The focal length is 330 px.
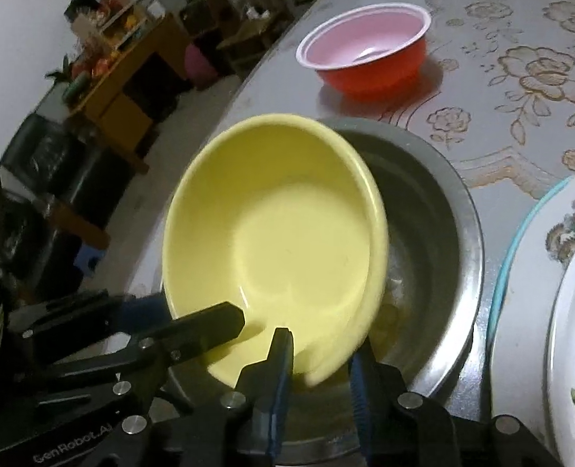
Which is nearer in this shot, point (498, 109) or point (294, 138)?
point (294, 138)

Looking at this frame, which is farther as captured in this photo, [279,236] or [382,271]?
[279,236]

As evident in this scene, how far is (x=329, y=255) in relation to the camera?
0.140m

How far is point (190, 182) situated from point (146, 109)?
283.5cm

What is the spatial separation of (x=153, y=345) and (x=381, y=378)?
0.270ft

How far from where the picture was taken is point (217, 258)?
0.164 meters

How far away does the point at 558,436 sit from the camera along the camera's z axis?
67 mm

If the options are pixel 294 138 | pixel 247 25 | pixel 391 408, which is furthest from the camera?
pixel 247 25

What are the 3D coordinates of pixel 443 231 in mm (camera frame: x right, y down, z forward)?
(66, -1, 126)

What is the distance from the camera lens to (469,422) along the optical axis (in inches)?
2.42

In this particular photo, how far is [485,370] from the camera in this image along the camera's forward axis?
12.2cm

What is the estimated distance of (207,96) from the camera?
2.462 metres

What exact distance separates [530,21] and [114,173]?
8.549 feet

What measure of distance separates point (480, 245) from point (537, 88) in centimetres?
18.5

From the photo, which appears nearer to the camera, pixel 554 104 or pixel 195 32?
pixel 554 104

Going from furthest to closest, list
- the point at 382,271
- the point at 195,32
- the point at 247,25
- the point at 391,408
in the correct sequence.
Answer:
1. the point at 195,32
2. the point at 247,25
3. the point at 382,271
4. the point at 391,408

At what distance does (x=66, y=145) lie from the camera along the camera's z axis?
2069mm

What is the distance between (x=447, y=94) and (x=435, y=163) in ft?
0.436

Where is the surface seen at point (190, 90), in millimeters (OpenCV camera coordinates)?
(-925, -1332, 2737)

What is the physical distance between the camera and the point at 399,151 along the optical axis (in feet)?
0.474

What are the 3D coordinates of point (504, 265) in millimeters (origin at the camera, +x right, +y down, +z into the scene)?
(103, 14, 129)

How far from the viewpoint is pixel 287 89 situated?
32.3cm

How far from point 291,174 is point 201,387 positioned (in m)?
0.109
